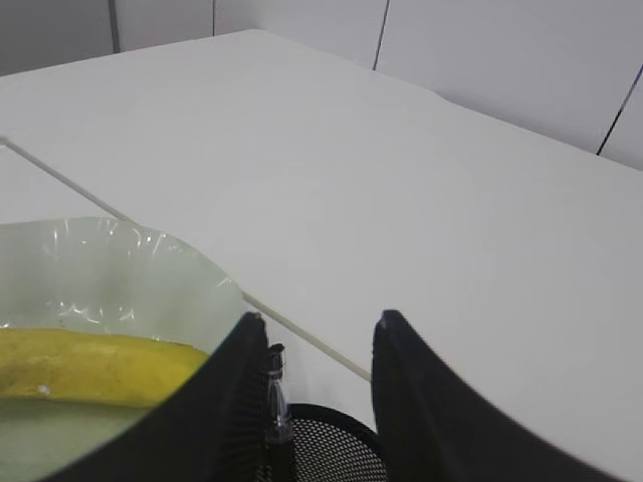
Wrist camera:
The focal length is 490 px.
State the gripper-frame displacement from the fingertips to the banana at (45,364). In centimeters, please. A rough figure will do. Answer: 15 to the left, 11 down, 12 forward
